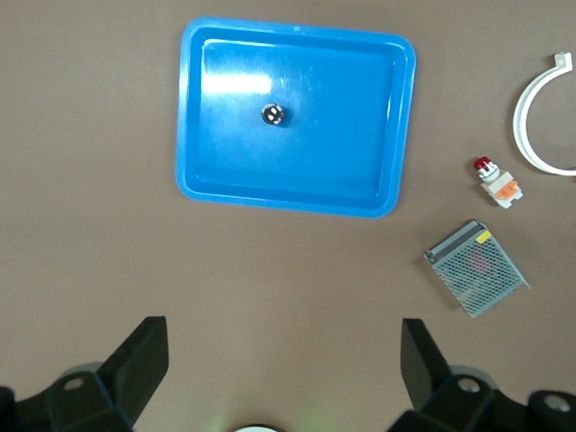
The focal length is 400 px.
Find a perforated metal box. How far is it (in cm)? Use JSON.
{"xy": [475, 268], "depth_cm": 60.0}
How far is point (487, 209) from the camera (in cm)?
62.3
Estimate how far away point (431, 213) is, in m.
0.626
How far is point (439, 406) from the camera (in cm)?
9.4
